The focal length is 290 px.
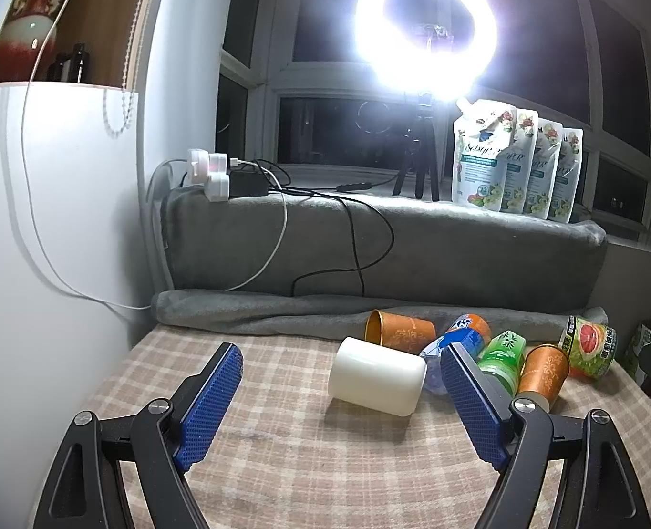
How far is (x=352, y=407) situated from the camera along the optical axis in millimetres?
309

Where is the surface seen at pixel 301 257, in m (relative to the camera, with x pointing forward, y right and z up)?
(0.439, -0.036, 0.011)

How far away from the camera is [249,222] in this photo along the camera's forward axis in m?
0.43

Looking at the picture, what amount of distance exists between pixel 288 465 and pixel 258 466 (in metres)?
0.03

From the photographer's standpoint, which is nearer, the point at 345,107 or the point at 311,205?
the point at 311,205

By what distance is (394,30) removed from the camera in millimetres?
387

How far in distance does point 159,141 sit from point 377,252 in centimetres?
44.0

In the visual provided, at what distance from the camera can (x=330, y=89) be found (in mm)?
987

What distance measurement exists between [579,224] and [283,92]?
107.1 centimetres

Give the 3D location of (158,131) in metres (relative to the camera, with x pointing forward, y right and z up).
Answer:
(0.439, -0.311, 0.243)

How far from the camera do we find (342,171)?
3.758 feet

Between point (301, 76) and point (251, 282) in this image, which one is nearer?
point (251, 282)

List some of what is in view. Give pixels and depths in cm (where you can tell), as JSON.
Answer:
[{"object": "checked cloth", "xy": [299, 464], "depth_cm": 23.3}, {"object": "white cup", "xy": [375, 381], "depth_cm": 27.8}, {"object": "white wall", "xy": [51, 246]}]

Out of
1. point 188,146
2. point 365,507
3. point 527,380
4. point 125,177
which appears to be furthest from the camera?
point 188,146

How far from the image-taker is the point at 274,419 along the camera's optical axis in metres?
0.29

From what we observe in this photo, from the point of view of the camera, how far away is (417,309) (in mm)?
421

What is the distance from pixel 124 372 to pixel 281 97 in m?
1.09

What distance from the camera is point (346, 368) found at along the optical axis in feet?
0.95
